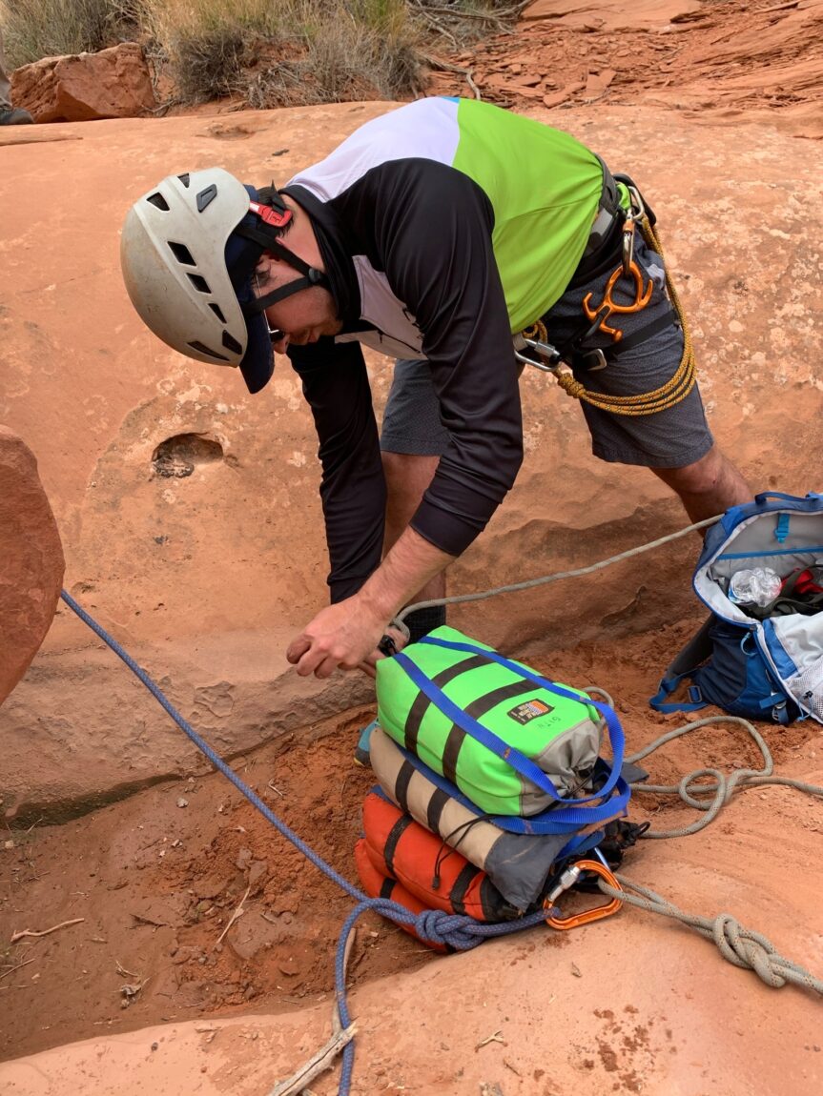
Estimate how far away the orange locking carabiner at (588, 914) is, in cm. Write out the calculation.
Opposite edges: (543, 903), (622, 903)
Real size ≈ 14.2 cm
Size in pixels = 622 − 543 = 79 px
Focal length ≈ 970 px
Distance from the camera = focal length × real size / size in pixels = 970 × 14.2 / 79 = 174.4 cm
